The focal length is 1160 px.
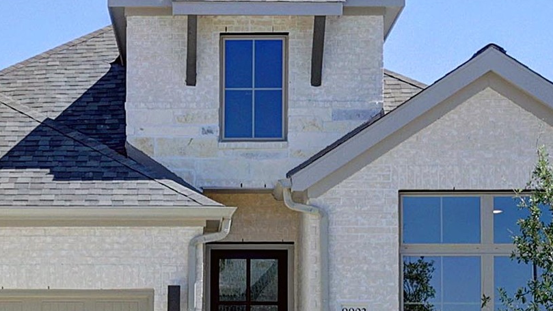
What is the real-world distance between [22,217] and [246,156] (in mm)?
2933

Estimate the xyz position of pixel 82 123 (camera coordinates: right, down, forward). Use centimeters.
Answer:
(-241, -41, 1429)

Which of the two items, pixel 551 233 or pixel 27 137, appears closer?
pixel 551 233

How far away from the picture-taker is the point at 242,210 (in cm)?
1397

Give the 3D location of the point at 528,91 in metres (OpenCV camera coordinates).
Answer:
(2.62, -0.65, 12.44)

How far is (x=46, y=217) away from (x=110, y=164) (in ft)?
3.84

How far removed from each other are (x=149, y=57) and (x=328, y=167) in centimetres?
282

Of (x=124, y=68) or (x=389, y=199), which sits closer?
(x=389, y=199)

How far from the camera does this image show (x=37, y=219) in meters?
11.8

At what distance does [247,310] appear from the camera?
14.0 meters

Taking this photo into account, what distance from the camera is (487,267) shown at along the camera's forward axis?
1223 cm

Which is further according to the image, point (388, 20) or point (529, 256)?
point (388, 20)

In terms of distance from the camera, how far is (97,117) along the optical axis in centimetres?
1446

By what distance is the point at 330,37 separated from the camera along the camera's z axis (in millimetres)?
13784

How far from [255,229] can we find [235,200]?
428mm

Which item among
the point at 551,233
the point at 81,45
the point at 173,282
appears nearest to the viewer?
the point at 551,233

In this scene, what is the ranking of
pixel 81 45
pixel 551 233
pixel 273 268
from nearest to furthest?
pixel 551 233 → pixel 273 268 → pixel 81 45

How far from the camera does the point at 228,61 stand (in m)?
13.7

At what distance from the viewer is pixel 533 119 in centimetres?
1254

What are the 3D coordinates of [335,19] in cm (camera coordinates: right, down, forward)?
(68, -159, 1379)

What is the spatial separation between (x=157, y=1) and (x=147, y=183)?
238 centimetres

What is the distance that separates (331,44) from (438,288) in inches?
129

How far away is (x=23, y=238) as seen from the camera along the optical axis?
1186cm
